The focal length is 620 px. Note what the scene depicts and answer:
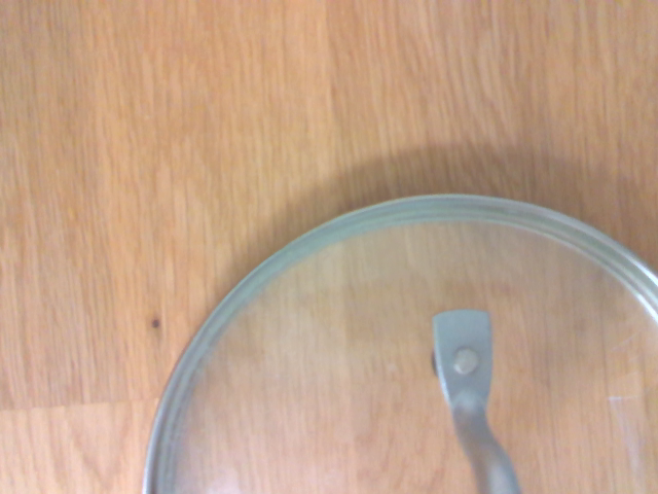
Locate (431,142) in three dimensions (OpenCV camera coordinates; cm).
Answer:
(2.8, -2.8, 17.4)

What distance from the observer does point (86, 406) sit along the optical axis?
175mm

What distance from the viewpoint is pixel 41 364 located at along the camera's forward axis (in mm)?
174

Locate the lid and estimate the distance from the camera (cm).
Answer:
[411, 361], 17.7 cm

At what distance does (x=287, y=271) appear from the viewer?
0.565ft

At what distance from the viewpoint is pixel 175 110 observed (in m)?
0.172

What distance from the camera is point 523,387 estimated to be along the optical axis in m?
0.180

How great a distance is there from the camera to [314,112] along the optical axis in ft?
0.567

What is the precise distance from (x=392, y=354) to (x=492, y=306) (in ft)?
0.104

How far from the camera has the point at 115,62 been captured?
6.72 inches

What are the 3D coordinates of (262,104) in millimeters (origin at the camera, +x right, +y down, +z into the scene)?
(-19, -38, 172)

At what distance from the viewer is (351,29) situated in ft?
0.566

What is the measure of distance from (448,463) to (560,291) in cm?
5.8

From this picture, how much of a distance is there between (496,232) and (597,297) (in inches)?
1.37

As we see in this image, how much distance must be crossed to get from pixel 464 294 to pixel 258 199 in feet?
0.209
